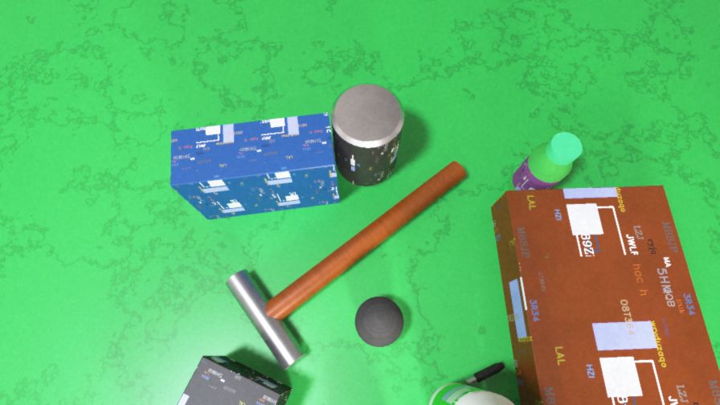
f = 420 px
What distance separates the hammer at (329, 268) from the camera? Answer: The estimated depth of the hammer at (329, 268) from the camera is 45.1 centimetres.
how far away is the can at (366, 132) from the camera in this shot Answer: In this image, the depth of the can at (366, 132) is roughly 41.1 centimetres.
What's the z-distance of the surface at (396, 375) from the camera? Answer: The camera's distance to the surface at (396, 375) comes out to 43.9 centimetres.
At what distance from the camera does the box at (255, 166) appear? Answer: The box at (255, 166) lies at roughly 40.1 centimetres from the camera.
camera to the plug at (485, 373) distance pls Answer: The plug at (485, 373) sits 43.2 centimetres from the camera.
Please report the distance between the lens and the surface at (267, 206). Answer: The camera's distance to the surface at (267, 206) comes out to 48.1 centimetres.
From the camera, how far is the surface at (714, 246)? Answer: Looking through the camera, the surface at (714, 246) is about 48.8 centimetres away.
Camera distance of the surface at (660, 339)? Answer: The camera is separated from the surface at (660, 339) by 39.9 centimetres.
